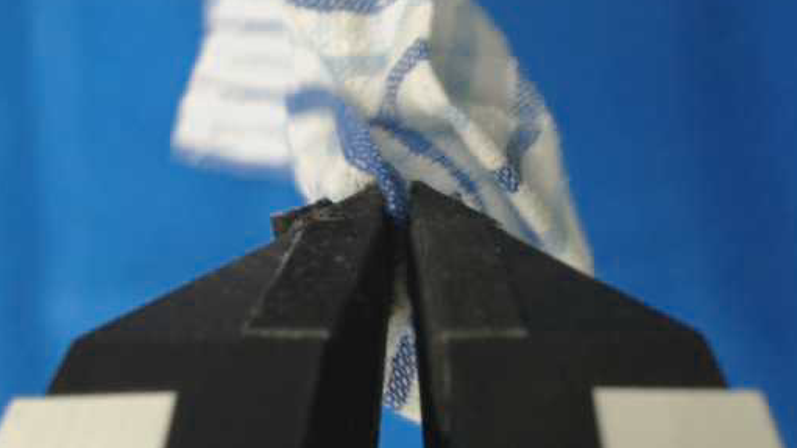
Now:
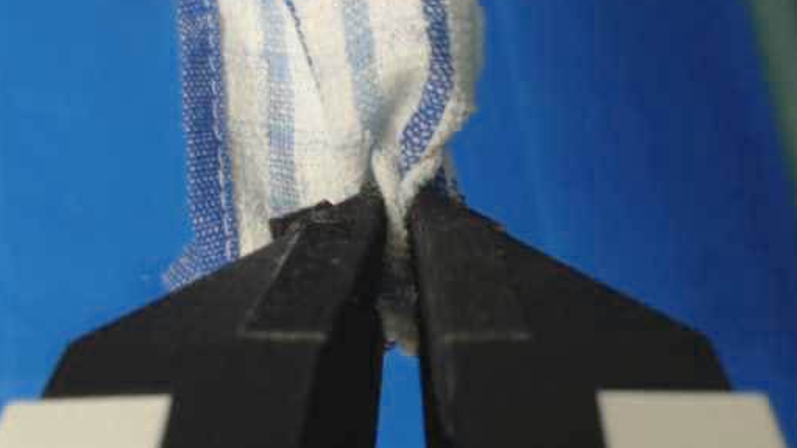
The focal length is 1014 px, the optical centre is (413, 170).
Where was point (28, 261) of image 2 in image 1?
[130, 187]
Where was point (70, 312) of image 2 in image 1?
[171, 247]
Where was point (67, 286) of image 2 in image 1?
[170, 218]
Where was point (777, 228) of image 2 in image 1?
out of view
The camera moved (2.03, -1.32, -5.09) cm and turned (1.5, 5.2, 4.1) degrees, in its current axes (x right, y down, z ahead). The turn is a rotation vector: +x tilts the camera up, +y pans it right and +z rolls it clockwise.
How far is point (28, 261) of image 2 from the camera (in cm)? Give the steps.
Same point in image 1: (130, 187)
Lens distortion: small
Without the rotation = (130, 187) rotated by (-1.5, -5.2, -4.1) degrees = (31, 239)
Disparity in y = 239 - 261 = -22 px
Pixels from centre = 239 - 170 = 69 px
Depth = (focal length · move down - pixels from centre · move ahead) / disparity = (1014 · (-1.32) - 69 · (-5.09)) / (-22) = (-1338.48 - (-351.21)) / (-22) = -987.27 / (-22) = 44.9 cm
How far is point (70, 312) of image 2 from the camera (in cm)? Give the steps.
Same point in image 1: (171, 247)
Lens distortion: small
Without the rotation = (171, 247) rotated by (-1.5, -5.2, -4.1) degrees = (78, 297)
Disparity in y = 297 - 312 = -15 px
Pixels from centre = 297 - 170 = 127 px
Depth = (focal length · move down - pixels from centre · move ahead) / disparity = (1014 · (-1.32) - 127 · (-5.09)) / (-15) = (-1338.48 - (-646.43)) / (-15) = -692.05 / (-15) = 46.1 cm
